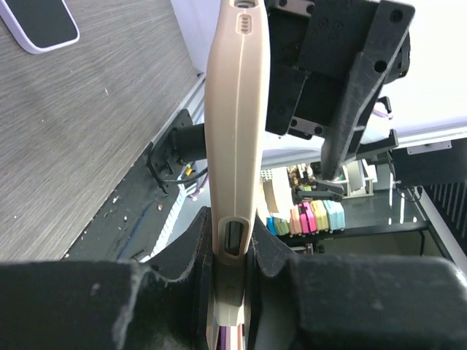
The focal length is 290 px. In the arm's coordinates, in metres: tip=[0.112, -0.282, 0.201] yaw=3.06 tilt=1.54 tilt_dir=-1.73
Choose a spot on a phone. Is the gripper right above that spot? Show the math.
Phone: pixel (42, 25)
Spot straight below the gripper: left of the picture
Gap right in the picture ≈ -0.052 m (measured in the arm's xy plane; from this camera angle, the point appears right of the landing spot)
Gap up in the picture ≈ 0.199 m
Picture right, in the arm's axes = (cos(yaw), sin(yaw)) = (cos(3.06), sin(3.06)) = (-0.997, 0.082)
Picture up, in the arm's axes = (-sin(yaw), cos(yaw)) = (-0.082, -0.997)
Move = gap right × picture right + gap up × picture up = -0.052 × (-0.997, 0.082) + 0.199 × (-0.082, -0.997) = (0.036, -0.203) m
Target = tip + move = (0.112, -0.282) + (0.036, -0.203) = (0.148, -0.485) m
Distance to move = √(0.036² + (-0.203)²) = 0.206 m
Lined up (within 0.02 m)? 0.206 ≥ 0.02, so no
